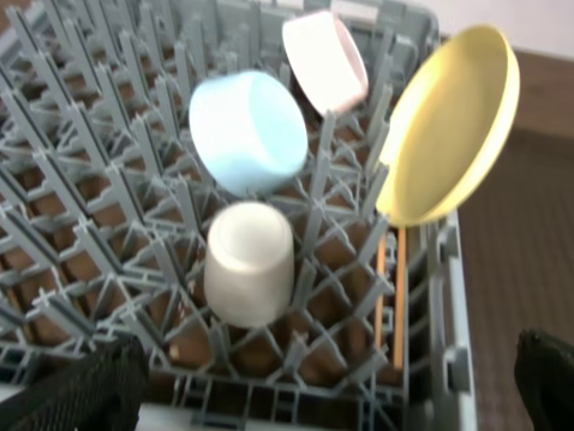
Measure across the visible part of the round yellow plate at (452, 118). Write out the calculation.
Actual size ≈ 17.8 cm
Opposite edges: (391, 222), (503, 36)
Size in pixels = √((503 − 391)² + (222 − 36)²) = 217 px
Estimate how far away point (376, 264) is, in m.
0.381
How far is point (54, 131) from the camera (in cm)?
41.6
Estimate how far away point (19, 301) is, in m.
0.325
